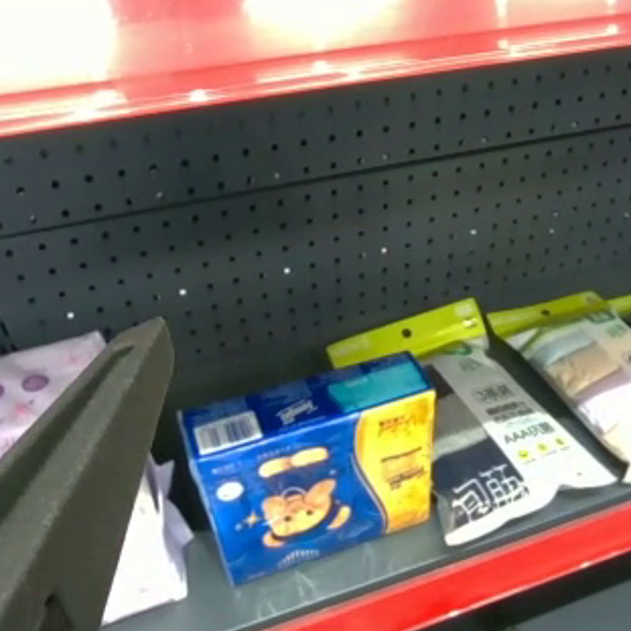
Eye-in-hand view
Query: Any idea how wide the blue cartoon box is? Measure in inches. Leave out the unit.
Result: 6.1
